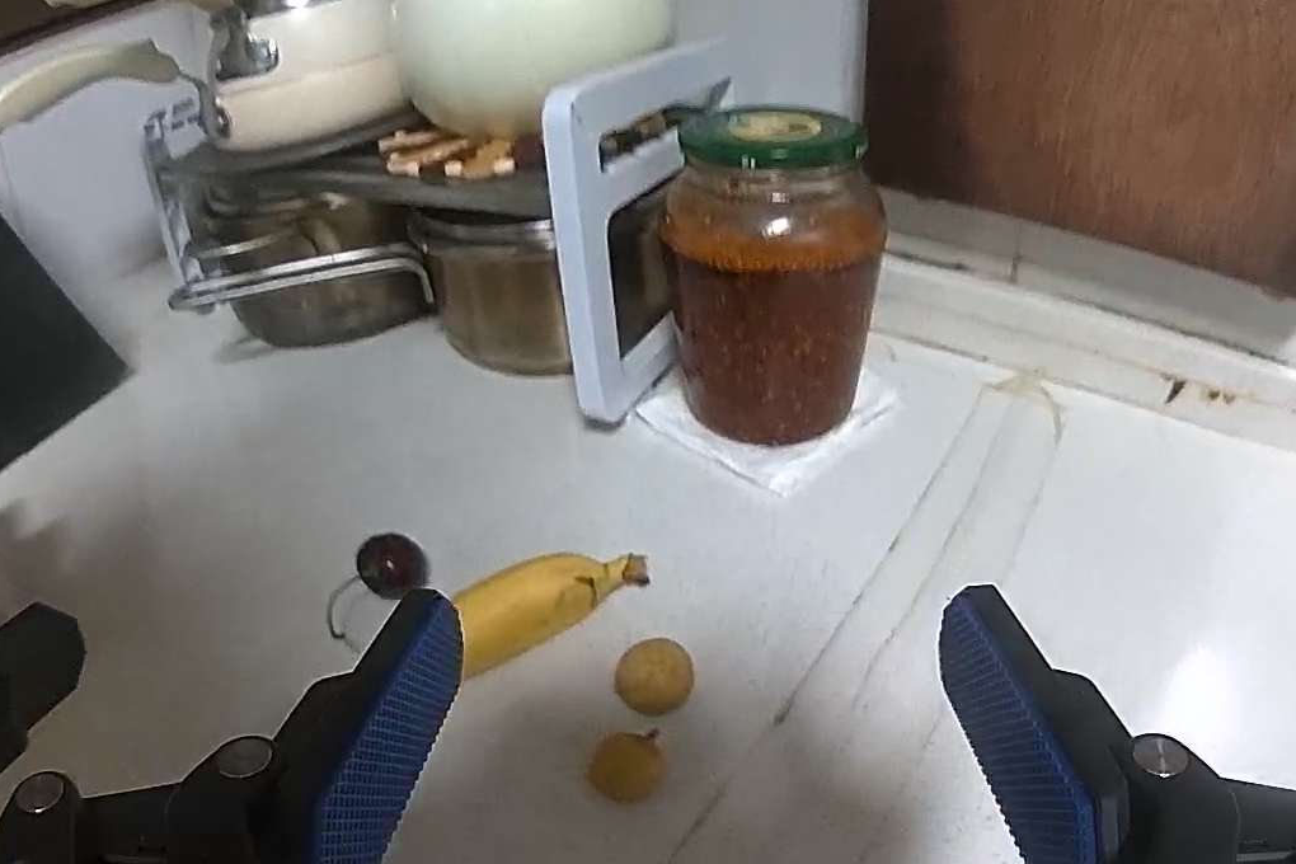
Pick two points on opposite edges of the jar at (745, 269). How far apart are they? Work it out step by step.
Real size ≈ 9.0 cm
Edges: (669, 256), (873, 293)
Size in pixels = sqrt((873 - 669)^2 + (293 - 256)^2) = 207 px
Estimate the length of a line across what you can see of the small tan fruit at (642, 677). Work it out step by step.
Real size ≈ 2.6 cm
Edges: (614, 677), (694, 677)
Size in pixels = 694 - 614 = 80 px
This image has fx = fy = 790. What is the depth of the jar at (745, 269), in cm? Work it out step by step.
Depth = focal length * real size / size in pixels = 790 * 9.0 / 207 = 34.3 cm
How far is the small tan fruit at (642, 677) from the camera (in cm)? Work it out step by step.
Depth = focal length * real size / size in pixels = 790 * 2.6 / 80 = 25.7 cm
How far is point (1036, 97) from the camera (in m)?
0.333
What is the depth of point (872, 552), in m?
0.313
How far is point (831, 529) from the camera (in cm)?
32.5
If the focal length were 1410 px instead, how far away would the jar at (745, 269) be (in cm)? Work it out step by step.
Depth = focal length * real size / size in pixels = 1410 * 9.0 / 207 = 61.3 cm
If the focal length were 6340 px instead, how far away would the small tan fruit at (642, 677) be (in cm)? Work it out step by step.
Depth = focal length * real size / size in pixels = 6340 * 2.6 / 80 = 206.1 cm
